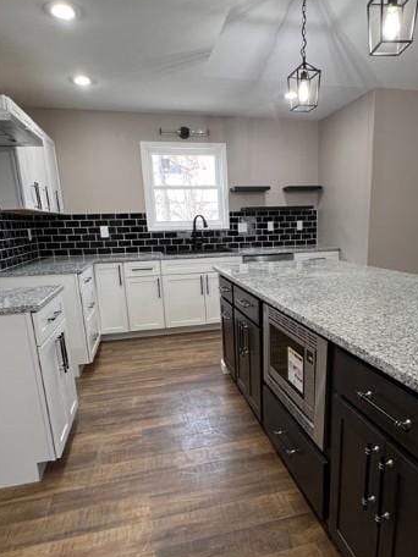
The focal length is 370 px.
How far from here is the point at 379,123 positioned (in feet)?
12.2

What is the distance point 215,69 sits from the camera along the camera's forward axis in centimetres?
343

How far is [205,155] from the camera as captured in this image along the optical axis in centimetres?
476

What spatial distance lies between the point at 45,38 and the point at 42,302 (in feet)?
6.43

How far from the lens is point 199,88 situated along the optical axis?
12.4 ft

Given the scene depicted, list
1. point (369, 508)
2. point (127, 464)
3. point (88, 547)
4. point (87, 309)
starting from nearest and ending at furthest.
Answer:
point (369, 508), point (88, 547), point (127, 464), point (87, 309)

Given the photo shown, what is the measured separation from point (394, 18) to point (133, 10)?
1653 mm

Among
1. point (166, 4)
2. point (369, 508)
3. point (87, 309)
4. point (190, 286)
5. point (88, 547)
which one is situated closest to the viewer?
point (369, 508)

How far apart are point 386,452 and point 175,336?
137 inches

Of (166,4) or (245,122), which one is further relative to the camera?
(245,122)

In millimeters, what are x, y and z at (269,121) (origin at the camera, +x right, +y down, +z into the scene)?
(790, -1919, 4802)

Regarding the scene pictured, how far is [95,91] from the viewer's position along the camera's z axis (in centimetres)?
382

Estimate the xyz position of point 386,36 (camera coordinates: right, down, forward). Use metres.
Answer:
(0.73, -0.97, 1.53)

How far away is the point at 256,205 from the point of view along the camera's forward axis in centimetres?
493

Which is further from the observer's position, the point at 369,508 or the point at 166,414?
the point at 166,414

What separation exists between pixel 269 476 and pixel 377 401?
1.12 m

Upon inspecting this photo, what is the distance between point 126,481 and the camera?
188 centimetres

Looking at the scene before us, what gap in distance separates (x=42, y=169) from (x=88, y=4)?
160 centimetres

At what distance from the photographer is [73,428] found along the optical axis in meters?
2.44

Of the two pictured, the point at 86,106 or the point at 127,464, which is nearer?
the point at 127,464

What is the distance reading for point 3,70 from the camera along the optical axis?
3.34 m

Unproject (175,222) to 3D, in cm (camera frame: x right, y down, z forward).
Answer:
(-38, -65, 477)

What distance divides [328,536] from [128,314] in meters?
3.09
